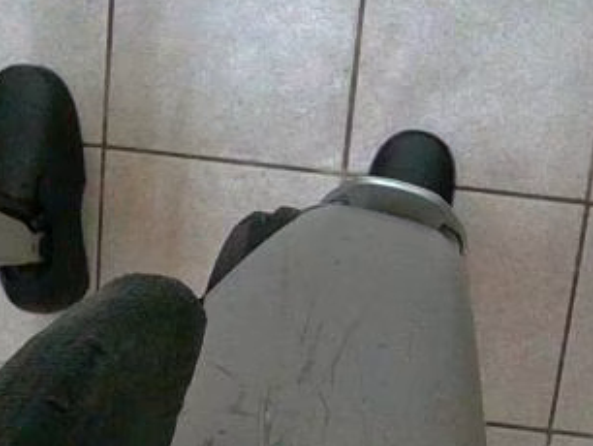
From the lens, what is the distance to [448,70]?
583 mm

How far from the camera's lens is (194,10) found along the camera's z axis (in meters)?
0.61

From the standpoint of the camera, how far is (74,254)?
0.64 meters

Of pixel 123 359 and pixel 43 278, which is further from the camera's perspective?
pixel 43 278

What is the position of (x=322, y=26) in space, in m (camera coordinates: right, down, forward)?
(0.021, -0.149, 0.597)

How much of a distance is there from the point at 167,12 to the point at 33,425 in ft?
1.91

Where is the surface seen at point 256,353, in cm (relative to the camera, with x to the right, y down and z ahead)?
(-0.7, 2.5, 15.2)

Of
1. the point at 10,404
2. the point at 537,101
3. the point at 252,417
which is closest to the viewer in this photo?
the point at 10,404

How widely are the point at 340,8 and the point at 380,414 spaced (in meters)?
0.49

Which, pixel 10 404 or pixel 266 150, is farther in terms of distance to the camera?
pixel 266 150

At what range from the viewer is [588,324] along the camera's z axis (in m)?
0.60

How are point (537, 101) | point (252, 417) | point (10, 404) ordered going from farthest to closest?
point (537, 101) → point (252, 417) → point (10, 404)

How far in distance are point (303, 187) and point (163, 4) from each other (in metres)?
0.17

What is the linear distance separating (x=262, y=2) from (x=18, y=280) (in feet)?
0.93

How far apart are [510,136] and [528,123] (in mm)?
16

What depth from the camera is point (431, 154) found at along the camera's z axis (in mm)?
585

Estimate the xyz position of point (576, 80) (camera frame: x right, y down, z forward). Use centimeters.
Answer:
(20.8, -10.6, 56.4)

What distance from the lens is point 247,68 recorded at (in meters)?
0.61

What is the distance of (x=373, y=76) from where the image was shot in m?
0.60

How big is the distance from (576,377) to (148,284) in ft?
1.90

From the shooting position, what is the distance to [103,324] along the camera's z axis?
85 mm

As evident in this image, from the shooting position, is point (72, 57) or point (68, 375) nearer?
point (68, 375)

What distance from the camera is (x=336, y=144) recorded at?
2.019 feet
